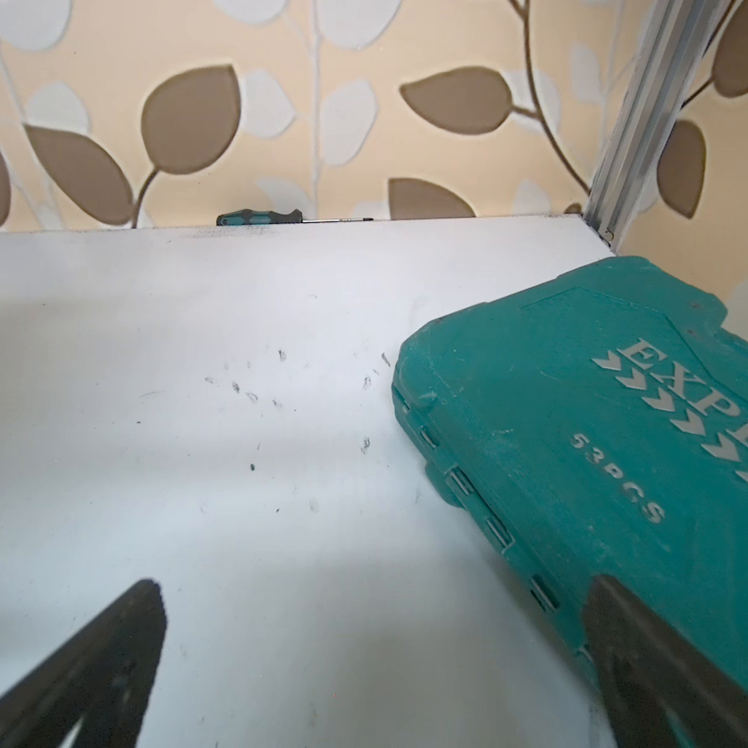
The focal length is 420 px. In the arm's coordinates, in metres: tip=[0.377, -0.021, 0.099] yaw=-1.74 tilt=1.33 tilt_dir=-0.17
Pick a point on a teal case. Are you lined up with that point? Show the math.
Teal case: at (666, 453)
Spot straight below the gripper: (369, 717)
Gap right in the image: about 0.119 m
Gap up in the image: about 0.069 m
Image right, in the arm's axes = (cos(yaw), sin(yaw)) = (cos(-1.74), sin(-1.74)) = (-0.168, -0.986)
Image up, in the arm's axes = (-sin(yaw), cos(yaw)) = (0.986, -0.168)
Move = gap right * image right + gap up * image up = 0.119 * (-0.168, -0.986) + 0.069 * (0.986, -0.168) = (0.048, -0.129) m
New position = tip + move = (0.377, -0.021) + (0.048, -0.129) = (0.425, -0.150) m
Distance to move = sqrt(0.048^2 + (-0.129)^2) = 0.138 m
Lined up (within 0.02 m)? 0.138 >= 0.02, so no
